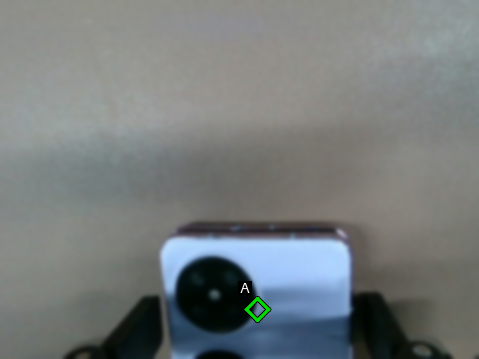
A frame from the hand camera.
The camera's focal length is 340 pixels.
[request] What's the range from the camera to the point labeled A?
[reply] 12.7 centimetres
